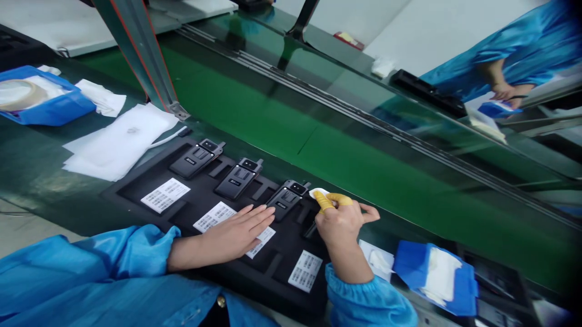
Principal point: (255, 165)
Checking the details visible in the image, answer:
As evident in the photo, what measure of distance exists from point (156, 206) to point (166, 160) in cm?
12.5

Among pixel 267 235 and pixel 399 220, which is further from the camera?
pixel 399 220

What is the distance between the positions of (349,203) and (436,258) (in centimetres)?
31.7

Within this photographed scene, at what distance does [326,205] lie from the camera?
268 mm

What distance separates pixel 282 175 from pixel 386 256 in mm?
369

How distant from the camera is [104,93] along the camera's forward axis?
368 mm

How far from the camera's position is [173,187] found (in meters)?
0.32

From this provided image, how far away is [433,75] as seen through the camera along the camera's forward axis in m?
0.96

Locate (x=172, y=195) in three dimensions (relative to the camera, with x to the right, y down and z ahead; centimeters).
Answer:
(-17.3, 8.3, 30.7)

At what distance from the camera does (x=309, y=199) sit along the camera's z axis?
1.107ft

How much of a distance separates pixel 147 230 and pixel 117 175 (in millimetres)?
178

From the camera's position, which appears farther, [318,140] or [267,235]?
[318,140]

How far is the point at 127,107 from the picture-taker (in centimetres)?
37.5

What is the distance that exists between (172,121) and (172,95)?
0.08 meters

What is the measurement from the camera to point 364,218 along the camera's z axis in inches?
9.91

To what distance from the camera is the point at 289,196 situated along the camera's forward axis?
314 millimetres

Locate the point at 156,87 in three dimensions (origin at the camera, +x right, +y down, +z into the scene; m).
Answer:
(-0.205, -0.214, 0.304)

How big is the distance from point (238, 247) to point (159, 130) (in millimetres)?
379

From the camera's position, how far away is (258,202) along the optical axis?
0.33 meters

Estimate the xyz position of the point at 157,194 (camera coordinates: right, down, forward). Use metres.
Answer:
(-0.203, 0.078, 0.302)
